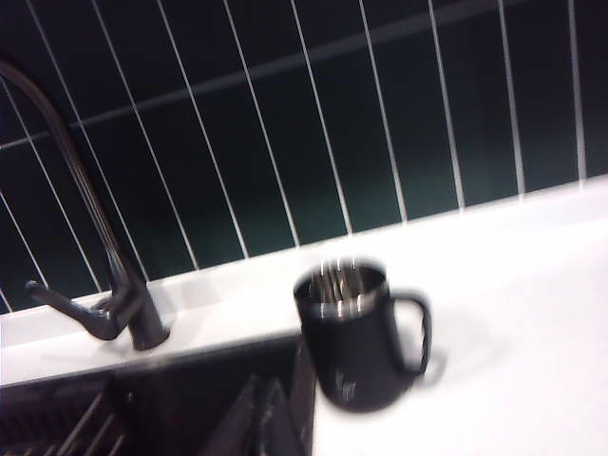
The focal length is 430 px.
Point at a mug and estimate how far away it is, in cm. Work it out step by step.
Location: (356, 345)
Opposite edges: (345, 259), (393, 401)
Size in the image = √((393 - 345)² + (401 - 259)²) = 150 px
Actual size ≈ 13.1 cm
Distance from the camera = focal length × actual size / size in the image = 430 × 13.1 / 150 = 37.6 cm
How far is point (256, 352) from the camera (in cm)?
50.1
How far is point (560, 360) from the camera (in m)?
0.374
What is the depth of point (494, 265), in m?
0.545
